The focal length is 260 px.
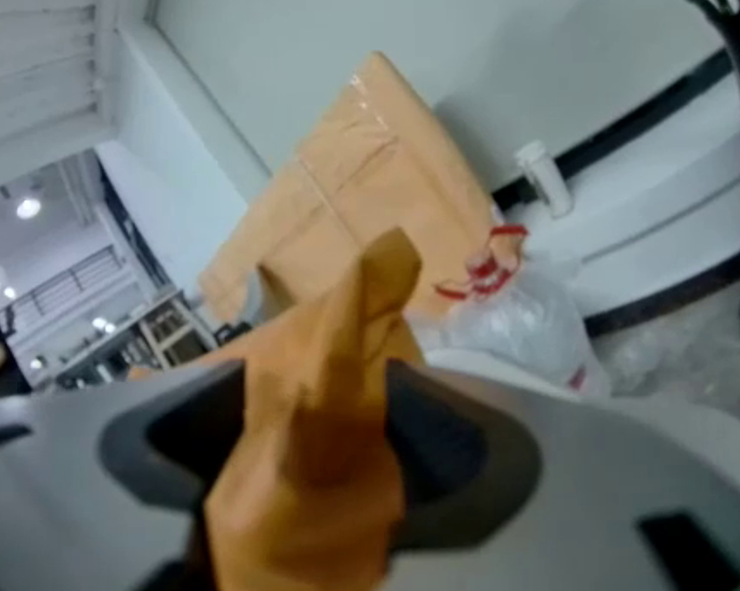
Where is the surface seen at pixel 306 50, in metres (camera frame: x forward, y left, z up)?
(0.661, 0.186, 0.878)

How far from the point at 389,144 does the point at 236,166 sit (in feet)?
2.820

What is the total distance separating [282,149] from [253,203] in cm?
30.2

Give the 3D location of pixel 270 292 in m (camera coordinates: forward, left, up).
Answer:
(1.088, 0.430, 0.001)

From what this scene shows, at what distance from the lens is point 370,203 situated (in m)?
0.718

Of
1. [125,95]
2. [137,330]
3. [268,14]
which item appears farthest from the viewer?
[137,330]

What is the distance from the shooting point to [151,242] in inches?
93.09

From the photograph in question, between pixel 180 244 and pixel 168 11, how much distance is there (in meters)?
1.790

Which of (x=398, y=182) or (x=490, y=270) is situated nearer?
(x=490, y=270)

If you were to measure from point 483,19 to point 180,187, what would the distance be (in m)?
1.765

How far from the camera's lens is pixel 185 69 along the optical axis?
86.3cm

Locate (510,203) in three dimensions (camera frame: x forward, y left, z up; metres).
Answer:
(0.861, -0.509, 0.301)

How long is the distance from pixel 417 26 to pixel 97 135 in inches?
106.66

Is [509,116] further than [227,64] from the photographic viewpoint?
No

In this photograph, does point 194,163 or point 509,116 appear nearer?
point 509,116

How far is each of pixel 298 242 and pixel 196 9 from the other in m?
1.374

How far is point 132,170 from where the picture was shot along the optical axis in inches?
61.64

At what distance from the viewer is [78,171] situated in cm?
288.0

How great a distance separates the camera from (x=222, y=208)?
3.806 ft

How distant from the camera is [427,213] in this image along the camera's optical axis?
65.9 centimetres

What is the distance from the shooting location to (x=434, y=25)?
0.498 m

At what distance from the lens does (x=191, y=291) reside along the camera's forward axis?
2.278m

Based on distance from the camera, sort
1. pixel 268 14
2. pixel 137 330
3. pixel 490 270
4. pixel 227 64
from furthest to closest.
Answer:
pixel 137 330 > pixel 227 64 > pixel 268 14 > pixel 490 270
